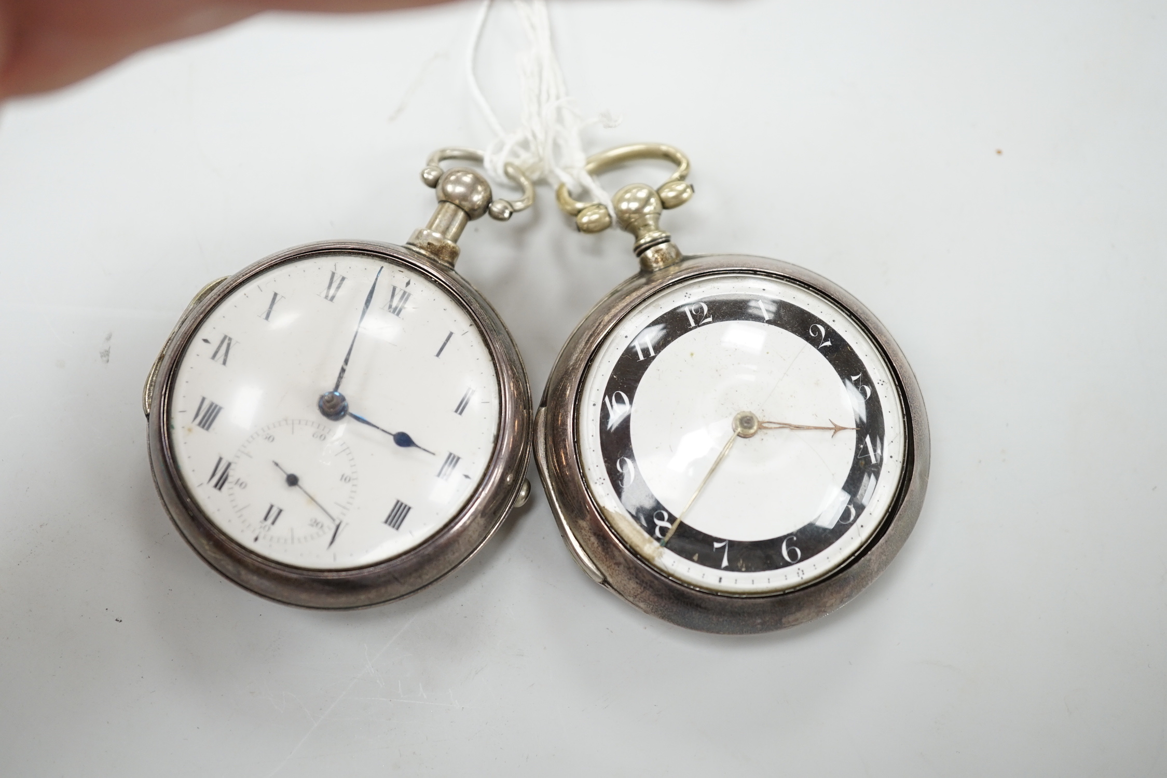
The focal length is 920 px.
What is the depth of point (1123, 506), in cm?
14.8
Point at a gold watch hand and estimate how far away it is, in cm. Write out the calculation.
Pixel: (739, 431)
Edges: (661, 546), (752, 413)
Apparent size = √((752 - 661)² + (546 - 413)²) = 161 px
Physical size ≈ 2.3 cm
Depth = focal length · physical size / apparent size = 920 · 2.3 / 161 = 13.1 cm
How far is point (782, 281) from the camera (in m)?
0.140
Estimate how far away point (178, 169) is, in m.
0.160
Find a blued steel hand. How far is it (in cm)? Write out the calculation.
Pixel: (357, 330)
Edges: (334, 392), (381, 267)
Apparent size = √((381 - 334)² + (392 - 267)²) = 134 px
Physical size ≈ 1.9 cm
Depth = focal length · physical size / apparent size = 920 · 1.9 / 134 = 13.0 cm
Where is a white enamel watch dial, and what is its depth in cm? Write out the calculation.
Pixel: (334, 411)
Edges: (177, 472), (490, 355)
Apparent size = √((490 - 177)² + (472 - 355)²) = 334 px
Physical size ≈ 4.7 cm
Depth = focal length · physical size / apparent size = 920 · 4.7 / 334 = 12.9 cm
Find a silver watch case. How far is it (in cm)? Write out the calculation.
Pixel: (608, 541)
Edges: (541, 401), (898, 548)
Apparent size = √((898 - 541)² + (548 - 401)²) = 386 px
Physical size ≈ 5.6 cm
Depth = focal length · physical size / apparent size = 920 · 5.6 / 386 = 13.3 cm
